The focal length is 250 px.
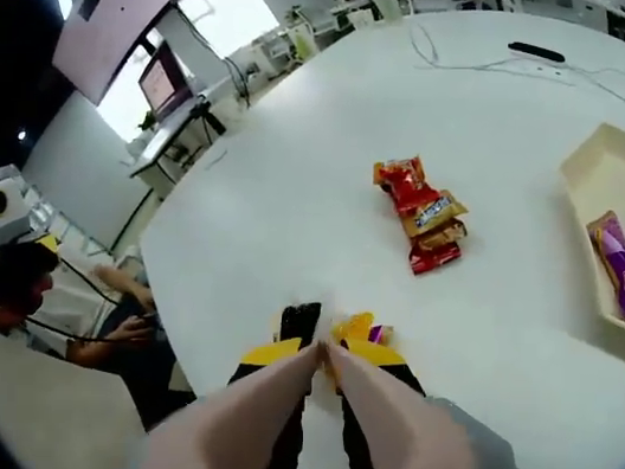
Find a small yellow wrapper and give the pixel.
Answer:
(358, 328)

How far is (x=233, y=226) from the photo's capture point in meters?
0.318

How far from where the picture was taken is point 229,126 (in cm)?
55.0

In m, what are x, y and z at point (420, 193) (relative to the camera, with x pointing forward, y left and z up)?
(0.153, -0.072, 0.027)

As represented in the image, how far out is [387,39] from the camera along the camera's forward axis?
1.688 ft

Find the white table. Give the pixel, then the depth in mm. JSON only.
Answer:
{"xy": [296, 203], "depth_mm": 279}

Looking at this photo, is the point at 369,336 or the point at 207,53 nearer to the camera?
the point at 369,336

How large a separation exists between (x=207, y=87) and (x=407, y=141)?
4.760 m

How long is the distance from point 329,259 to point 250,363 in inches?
5.53

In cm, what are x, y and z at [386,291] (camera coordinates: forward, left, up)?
(17.3, -5.3, -4.2)

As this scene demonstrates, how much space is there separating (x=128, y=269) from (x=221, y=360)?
899 mm

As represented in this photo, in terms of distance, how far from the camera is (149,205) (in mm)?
3335

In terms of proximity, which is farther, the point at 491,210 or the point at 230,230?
the point at 230,230

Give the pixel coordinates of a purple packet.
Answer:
[619, 265]

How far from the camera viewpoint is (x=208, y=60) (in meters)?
3.482

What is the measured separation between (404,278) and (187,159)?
12.760 ft

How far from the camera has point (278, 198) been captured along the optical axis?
302mm

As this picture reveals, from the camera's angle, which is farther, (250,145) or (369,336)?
(250,145)

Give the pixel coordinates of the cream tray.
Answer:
[604,173]

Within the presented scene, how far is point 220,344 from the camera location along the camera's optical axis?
219mm

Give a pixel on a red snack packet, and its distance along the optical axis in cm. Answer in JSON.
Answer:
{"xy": [408, 187], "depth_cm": 15.6}

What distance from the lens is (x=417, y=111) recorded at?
10.61 inches
